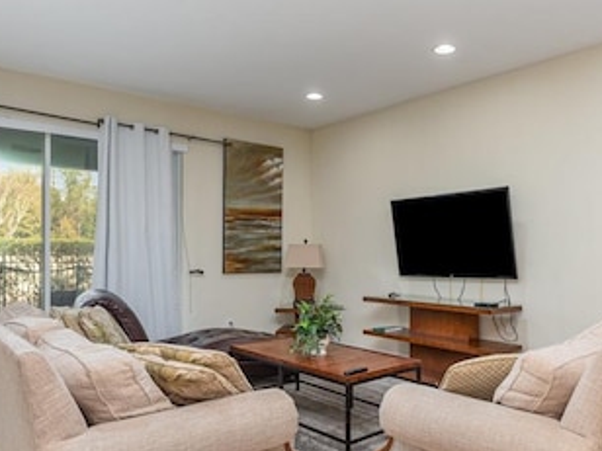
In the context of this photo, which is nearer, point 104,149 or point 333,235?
point 104,149

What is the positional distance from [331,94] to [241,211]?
158 centimetres

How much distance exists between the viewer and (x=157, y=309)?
5.00 metres

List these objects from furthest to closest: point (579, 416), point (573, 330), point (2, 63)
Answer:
point (2, 63), point (573, 330), point (579, 416)

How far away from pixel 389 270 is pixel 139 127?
8.60ft

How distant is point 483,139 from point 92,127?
3311 mm

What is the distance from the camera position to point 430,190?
4.66 metres

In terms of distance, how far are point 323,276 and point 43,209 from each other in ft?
9.03

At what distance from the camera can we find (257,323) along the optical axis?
18.7 feet

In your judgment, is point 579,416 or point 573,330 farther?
point 573,330

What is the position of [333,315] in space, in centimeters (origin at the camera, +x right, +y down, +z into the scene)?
(23, 59, 337)

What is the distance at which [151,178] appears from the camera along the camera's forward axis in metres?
5.05

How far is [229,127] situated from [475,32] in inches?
116

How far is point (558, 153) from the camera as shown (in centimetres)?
367

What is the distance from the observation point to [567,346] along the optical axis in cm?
179

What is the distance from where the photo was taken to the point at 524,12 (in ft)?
10.1

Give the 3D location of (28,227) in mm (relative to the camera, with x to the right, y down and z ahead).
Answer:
(-2147, 37, 4637)

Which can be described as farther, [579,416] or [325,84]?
[325,84]

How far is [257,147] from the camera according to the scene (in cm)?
579

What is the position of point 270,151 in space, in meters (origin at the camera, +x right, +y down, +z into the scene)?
(-0.28, -0.79, 5.90)

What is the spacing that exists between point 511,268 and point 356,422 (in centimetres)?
168

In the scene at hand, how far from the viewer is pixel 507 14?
3.11m

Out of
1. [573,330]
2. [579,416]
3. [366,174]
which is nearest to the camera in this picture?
[579,416]
